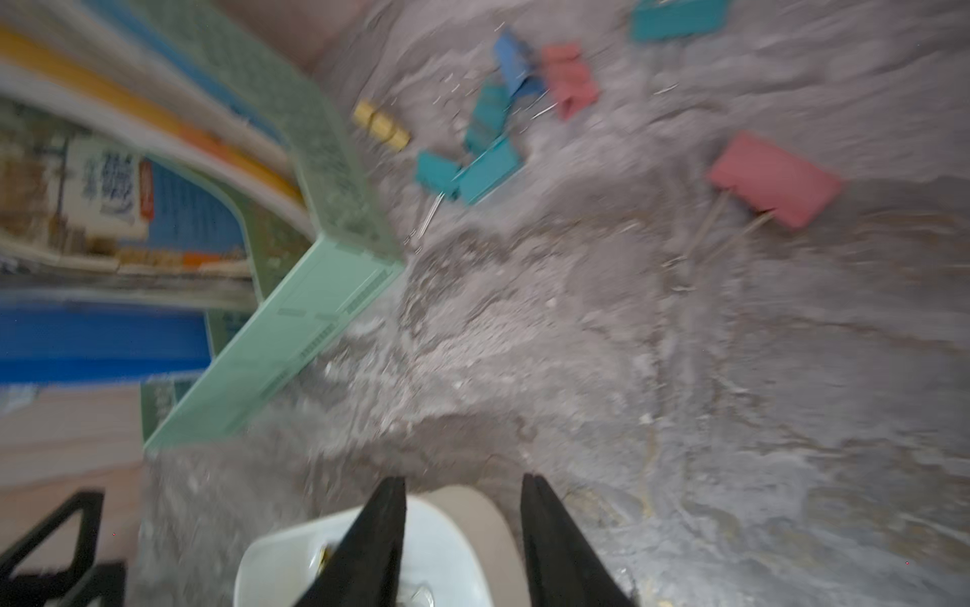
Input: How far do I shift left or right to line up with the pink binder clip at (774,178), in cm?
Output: right 15.9 centimetres
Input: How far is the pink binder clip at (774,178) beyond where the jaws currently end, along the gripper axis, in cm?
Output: 12.1 centimetres
